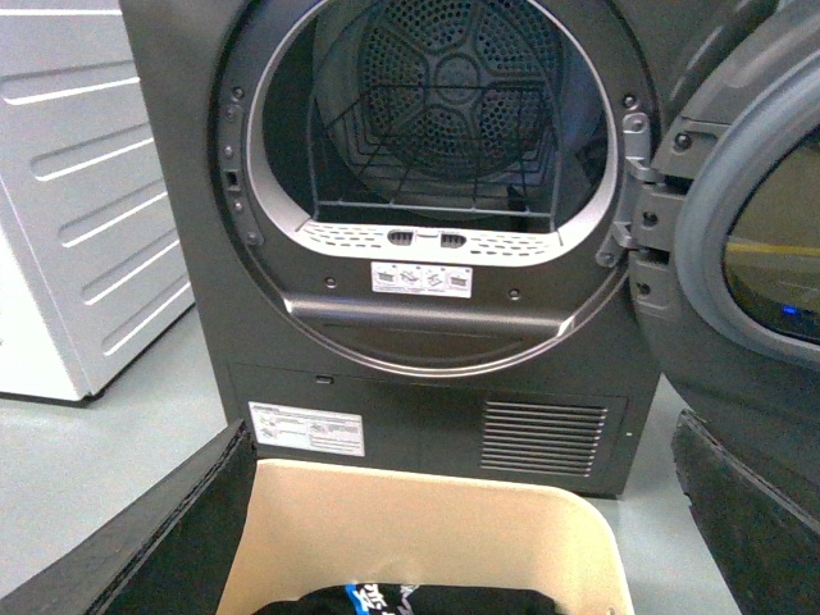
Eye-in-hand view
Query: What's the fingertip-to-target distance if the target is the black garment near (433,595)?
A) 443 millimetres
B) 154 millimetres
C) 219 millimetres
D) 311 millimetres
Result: A
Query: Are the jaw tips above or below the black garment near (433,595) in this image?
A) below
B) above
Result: B
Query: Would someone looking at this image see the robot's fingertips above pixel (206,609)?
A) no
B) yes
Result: B
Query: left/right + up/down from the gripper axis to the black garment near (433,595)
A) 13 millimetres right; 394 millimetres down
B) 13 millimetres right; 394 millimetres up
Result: A
